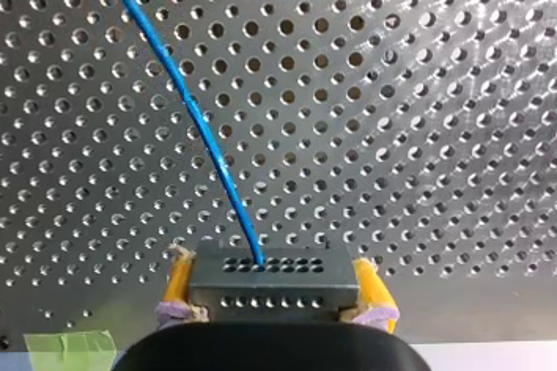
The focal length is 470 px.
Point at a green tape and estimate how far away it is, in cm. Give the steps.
Location: (74, 354)
Edges: (30, 354), (115, 354)
Size in the image = 115 − 30 = 85 px
Physical size ≈ 6.9 cm
Distance from the camera = focal length × physical size / size in the image = 470 × 6.9 / 85 = 38.2 cm
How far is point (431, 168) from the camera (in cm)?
30.9
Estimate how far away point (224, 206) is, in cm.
32.3
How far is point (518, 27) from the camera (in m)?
0.27
